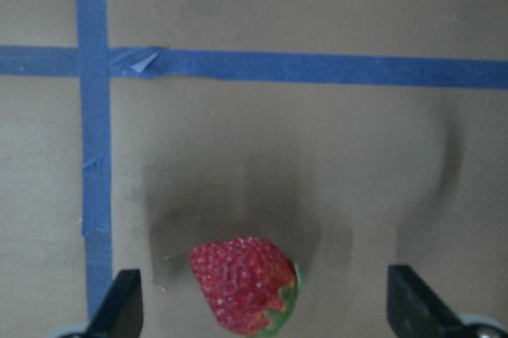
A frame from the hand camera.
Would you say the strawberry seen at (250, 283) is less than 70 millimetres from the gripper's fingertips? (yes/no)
yes

